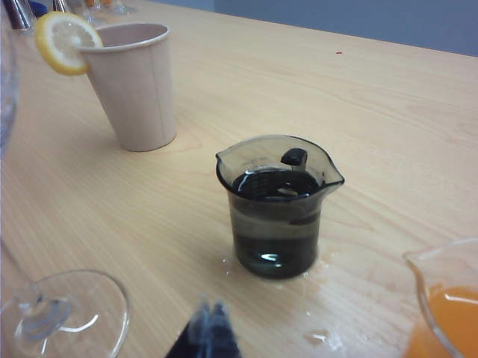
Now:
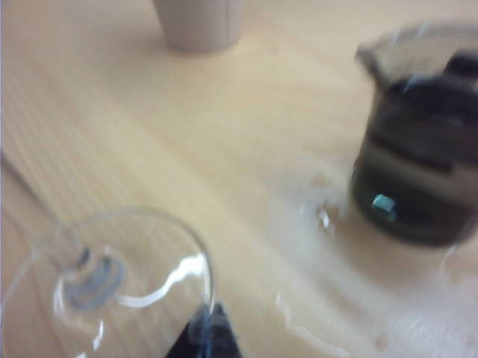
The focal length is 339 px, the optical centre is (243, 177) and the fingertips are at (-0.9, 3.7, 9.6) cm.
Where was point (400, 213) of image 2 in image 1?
[265, 262]
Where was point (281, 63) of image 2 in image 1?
[203, 154]
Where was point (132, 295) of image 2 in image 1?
[71, 327]
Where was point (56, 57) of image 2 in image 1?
[31, 157]
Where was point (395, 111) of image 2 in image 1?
[239, 198]
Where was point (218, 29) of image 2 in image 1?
[156, 133]
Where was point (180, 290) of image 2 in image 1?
[105, 322]
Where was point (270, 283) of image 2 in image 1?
[178, 321]
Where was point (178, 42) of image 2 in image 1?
[126, 143]
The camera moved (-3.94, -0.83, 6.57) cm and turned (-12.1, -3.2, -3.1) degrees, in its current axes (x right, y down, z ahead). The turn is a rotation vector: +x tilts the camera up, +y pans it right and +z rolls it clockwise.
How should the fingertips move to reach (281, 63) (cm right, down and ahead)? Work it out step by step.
In image 1: (203, 154)
Lens distortion: small
Without the rotation = (203, 154) rotated by (12.1, 3.2, 3.1) degrees = (224, 79)
Parallax in x = 224 - 281 = -57 px
Pixels from centre = 224 - 243 = -19 px
Depth = (focal length * move right - pixels from centre * move ahead) / parallax = (339 * (-3.94) - (-19) * 6.57) / (-57) = (-1335.66 - (-124.83)) / (-57) = -1210.83 / (-57) = 21.2 cm
Right of the camera = (x - centre x) * depth / focal length = (281 - 243) * 21.2 / 339 = 2.4 cm
Down from the camera = (y - centre y) * depth / focal length = (63 - 177) * 21.2 / 339 = -7.1 cm
Offset = (right, down, depth) - fingertips = (2.4, -7.1, 21.2) - (-0.9, 3.7, 9.6) = (3.3, -10.8, 11.6) cm
Between the fingers? no
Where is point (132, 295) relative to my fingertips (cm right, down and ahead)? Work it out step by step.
In image 1: (71, 327)
Lens distortion: small
Without the rotation = (71, 327) rotated by (12.1, 3.2, 3.1) degrees = (99, 237)
Parallax in y = 237 - 295 = -58 px
Pixels from centre = 237 - 177 = 60 px
Depth = (focal length * move down - pixels from centre * move ahead) / parallax = (339 * (-0.83) - 60 * 6.57) / (-58) = (-281.37 - 394.2) / (-58) = -675.57 / (-58) = 11.6 cm
Right of the camera = (x - centre x) * depth / focal length = (132 - 243) * 11.6 / 339 = -3.8 cm
Down from the camera = (y - centre y) * depth / focal length = (295 - 177) * 11.6 / 339 = 4.0 cm
Offset = (right, down, depth) - fingertips = (-3.8, 4.0, 11.6) - (-0.9, 3.7, 9.6) = (-2.9, 0.3, 2.0) cm
Between the fingers? no
